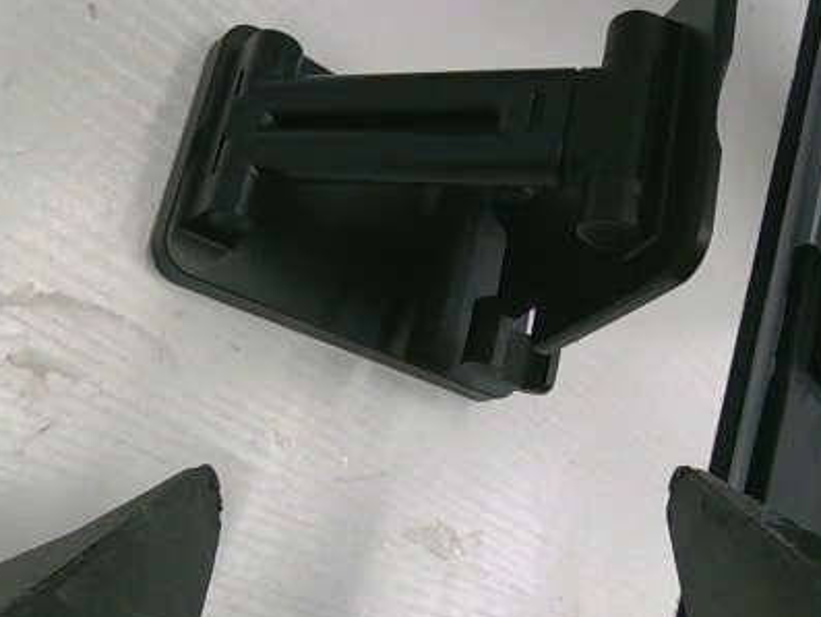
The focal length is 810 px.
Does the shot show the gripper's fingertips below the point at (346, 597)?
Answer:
No.
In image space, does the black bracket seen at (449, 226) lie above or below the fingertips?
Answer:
In the photo, the black bracket seen at (449, 226) is above the fingertips.
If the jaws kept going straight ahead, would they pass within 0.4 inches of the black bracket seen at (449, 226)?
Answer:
no
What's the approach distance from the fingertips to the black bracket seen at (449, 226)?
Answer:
I'd say 4.1 inches.
